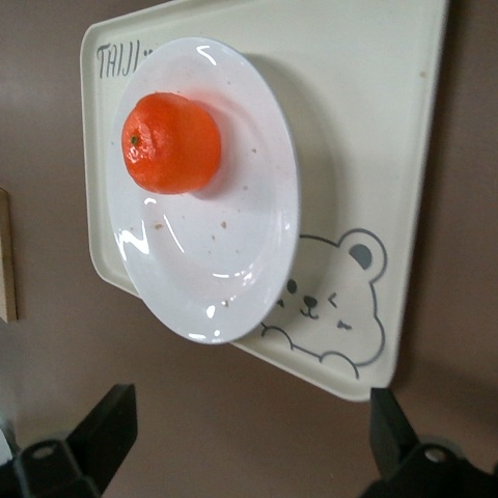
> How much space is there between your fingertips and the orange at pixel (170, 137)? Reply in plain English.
The orange at pixel (170, 137) sits 7.3 in from the gripper's fingertips.
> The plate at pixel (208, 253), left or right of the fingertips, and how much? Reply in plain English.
Laterally, the plate at pixel (208, 253) lies away from the gripper tips by 2.0 in to the left.
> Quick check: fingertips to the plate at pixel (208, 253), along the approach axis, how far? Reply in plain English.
Along the gripper's pointing direction, the plate at pixel (208, 253) lies ahead of the fingertips by 7.4 in.
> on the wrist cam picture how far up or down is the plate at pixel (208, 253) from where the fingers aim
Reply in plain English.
Measured in the wrist cam image, the plate at pixel (208, 253)'s vertical distance from the end effector's aim line is 1.4 in up.
